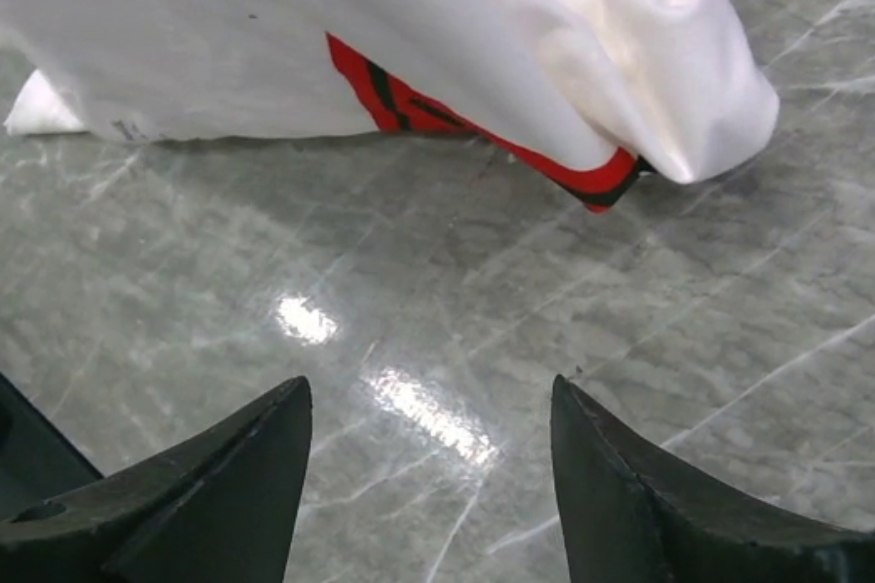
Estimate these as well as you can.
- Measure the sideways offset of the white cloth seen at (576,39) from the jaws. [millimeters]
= right 41
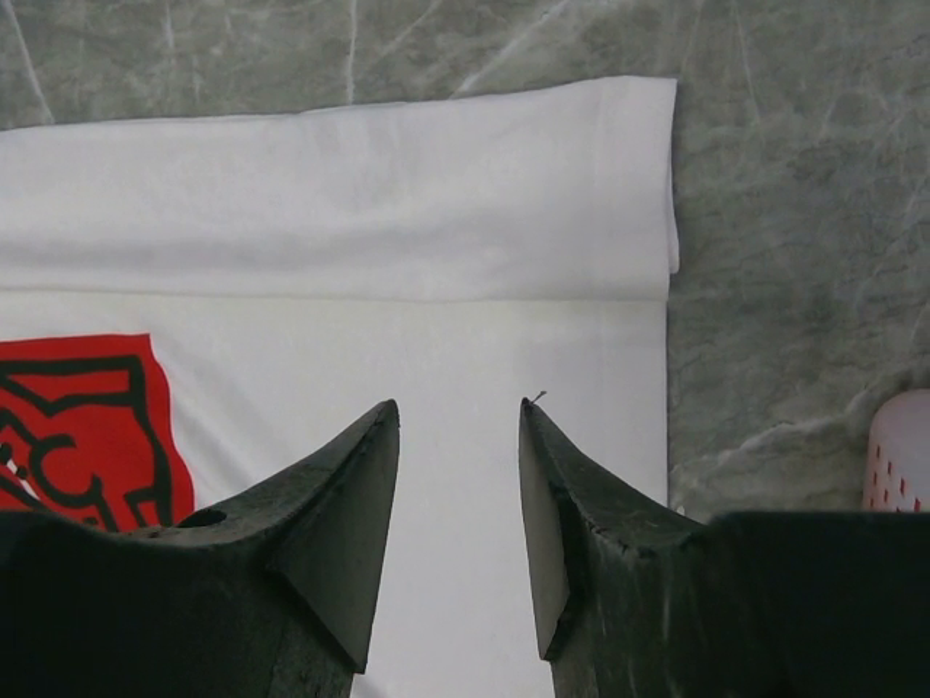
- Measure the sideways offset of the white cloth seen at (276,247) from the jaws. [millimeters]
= left 78
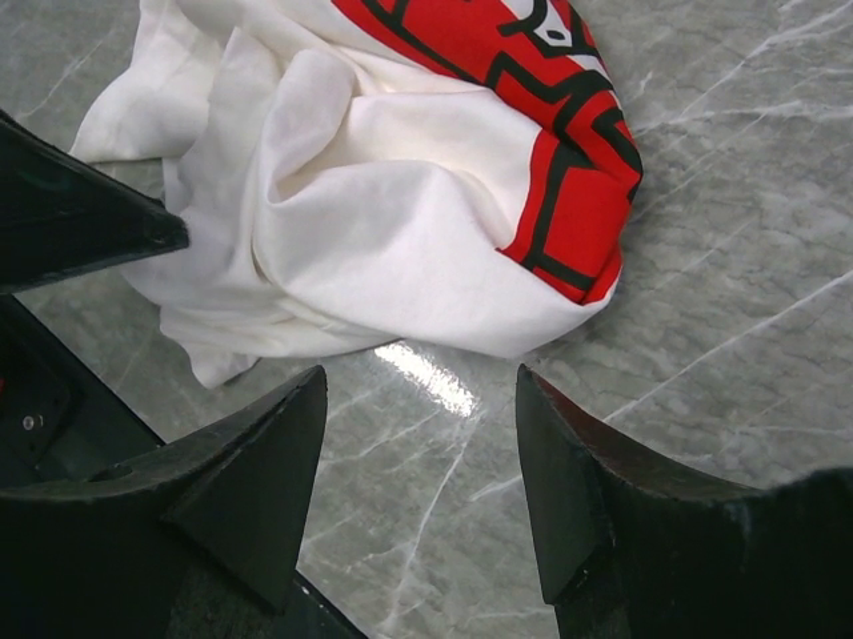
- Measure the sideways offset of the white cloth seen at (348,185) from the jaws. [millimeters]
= left 38
